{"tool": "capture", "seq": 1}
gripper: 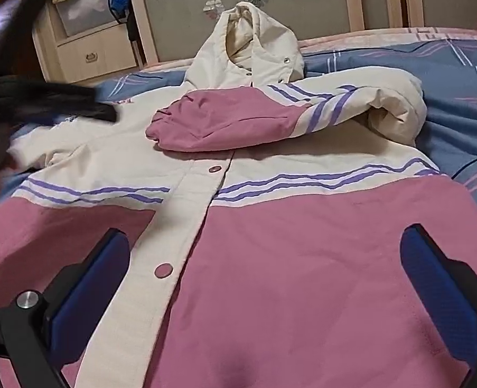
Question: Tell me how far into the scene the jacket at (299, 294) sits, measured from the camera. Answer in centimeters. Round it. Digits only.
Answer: 19

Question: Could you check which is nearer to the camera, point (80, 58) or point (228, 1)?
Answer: point (228, 1)

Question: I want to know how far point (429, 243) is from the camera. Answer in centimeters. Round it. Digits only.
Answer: 9

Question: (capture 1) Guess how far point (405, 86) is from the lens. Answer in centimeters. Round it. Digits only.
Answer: 29

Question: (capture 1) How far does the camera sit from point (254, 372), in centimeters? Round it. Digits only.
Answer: 16

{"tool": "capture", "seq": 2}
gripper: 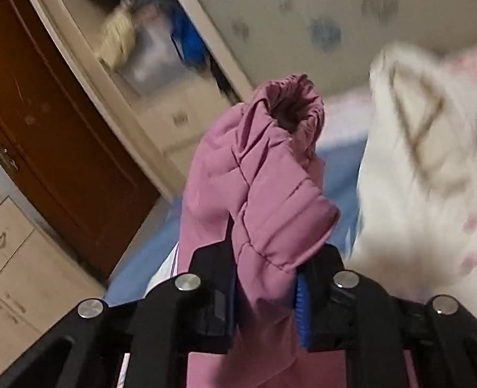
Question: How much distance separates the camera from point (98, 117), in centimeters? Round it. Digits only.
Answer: 201

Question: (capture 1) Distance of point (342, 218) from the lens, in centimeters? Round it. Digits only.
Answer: 23

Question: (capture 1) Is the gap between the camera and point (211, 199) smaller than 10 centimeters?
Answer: No.

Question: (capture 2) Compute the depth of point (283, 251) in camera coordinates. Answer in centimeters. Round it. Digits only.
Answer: 9

